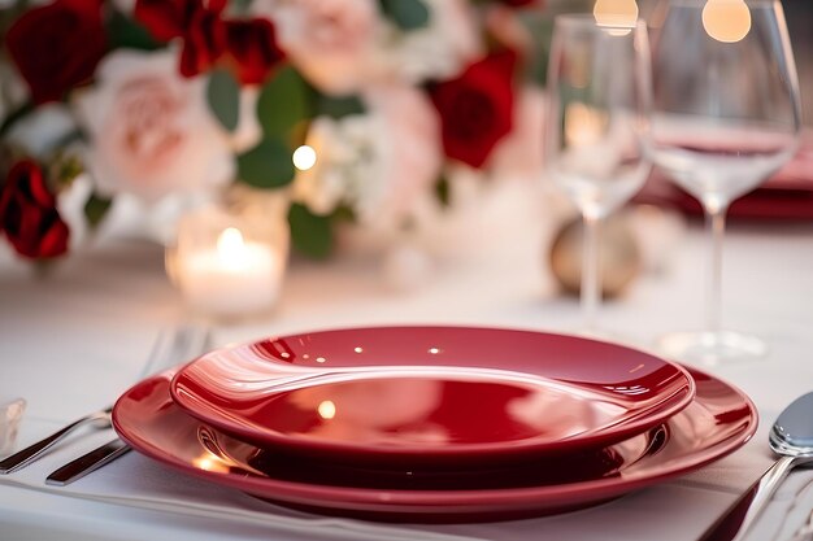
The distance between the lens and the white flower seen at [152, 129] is 48.8 inches.
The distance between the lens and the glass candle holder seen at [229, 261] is 48.3 inches.
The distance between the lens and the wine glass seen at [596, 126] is 45.8 inches.
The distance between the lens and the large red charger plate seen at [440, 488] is 32.1 inches.
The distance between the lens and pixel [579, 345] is 37.9 inches.
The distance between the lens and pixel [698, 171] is 45.0 inches.
